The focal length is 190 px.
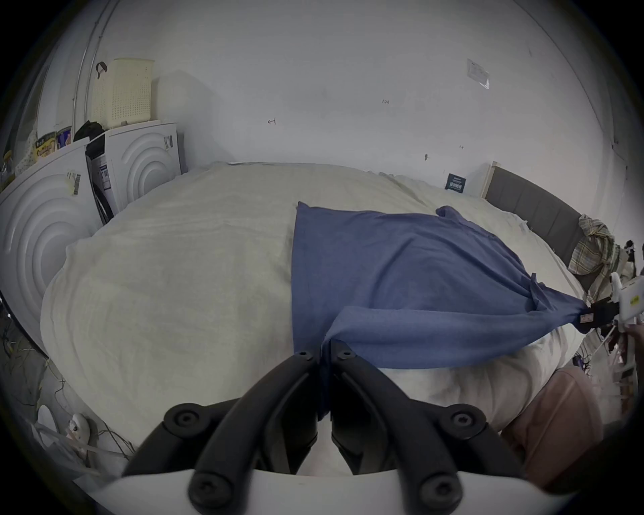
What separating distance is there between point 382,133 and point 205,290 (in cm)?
118.3

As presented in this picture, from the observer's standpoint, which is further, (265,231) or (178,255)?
(265,231)

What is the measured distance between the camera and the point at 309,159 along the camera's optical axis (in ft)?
3.432

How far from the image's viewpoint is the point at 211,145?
94.7 centimetres

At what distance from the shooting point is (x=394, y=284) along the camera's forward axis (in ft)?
0.861

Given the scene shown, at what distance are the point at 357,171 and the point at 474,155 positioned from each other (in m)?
0.950

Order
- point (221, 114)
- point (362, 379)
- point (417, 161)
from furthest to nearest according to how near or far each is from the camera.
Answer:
point (417, 161), point (221, 114), point (362, 379)

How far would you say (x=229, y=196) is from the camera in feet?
1.627

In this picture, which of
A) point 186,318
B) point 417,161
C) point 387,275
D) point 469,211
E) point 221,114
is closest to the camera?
point 186,318

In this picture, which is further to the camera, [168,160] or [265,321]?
[168,160]

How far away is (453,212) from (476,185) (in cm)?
106.5

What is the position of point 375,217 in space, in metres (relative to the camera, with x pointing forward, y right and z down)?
(0.419, 0.121, -0.094)

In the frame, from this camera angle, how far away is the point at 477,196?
112.9 cm

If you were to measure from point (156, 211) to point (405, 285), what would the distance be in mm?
643

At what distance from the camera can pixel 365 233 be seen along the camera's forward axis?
14.15 inches

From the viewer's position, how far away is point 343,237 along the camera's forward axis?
345 millimetres

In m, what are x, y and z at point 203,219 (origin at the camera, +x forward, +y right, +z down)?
(0.383, -0.275, -0.091)

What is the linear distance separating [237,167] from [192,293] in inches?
33.21

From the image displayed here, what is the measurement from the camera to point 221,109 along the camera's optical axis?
0.818m

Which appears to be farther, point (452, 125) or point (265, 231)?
point (452, 125)

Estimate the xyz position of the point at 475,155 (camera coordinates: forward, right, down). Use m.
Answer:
(0.959, 1.102, -0.741)

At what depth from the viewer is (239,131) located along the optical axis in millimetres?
918

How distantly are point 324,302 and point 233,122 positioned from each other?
3.973 ft
